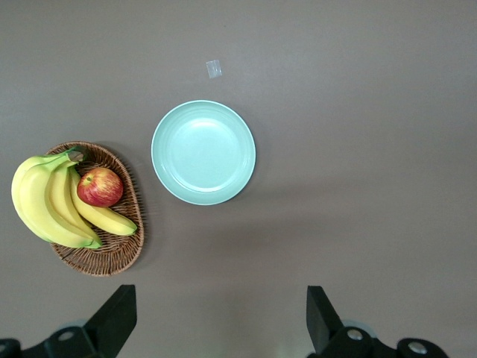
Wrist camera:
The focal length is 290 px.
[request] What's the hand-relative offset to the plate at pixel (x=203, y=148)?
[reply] left by 63 millimeters, then up by 92 millimeters, then forward by 405 millimeters
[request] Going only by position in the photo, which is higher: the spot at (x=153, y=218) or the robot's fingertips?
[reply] the spot at (x=153, y=218)
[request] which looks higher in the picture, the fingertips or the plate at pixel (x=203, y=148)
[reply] the plate at pixel (x=203, y=148)
